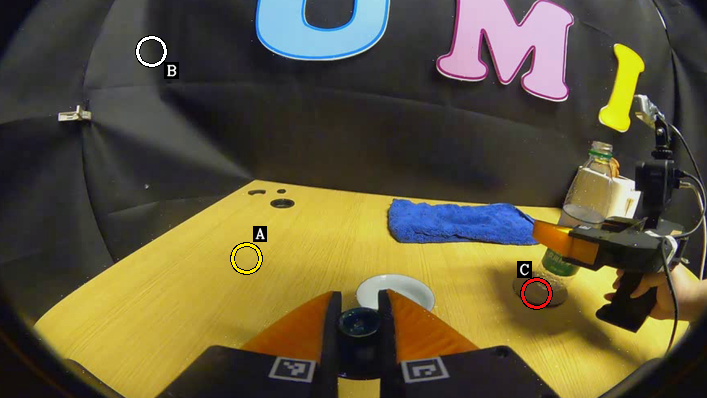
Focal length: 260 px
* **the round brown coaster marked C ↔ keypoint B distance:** 1019 millimetres.
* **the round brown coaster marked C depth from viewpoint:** 277 millimetres.
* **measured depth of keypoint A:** 369 millimetres.
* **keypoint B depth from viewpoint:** 427 millimetres.
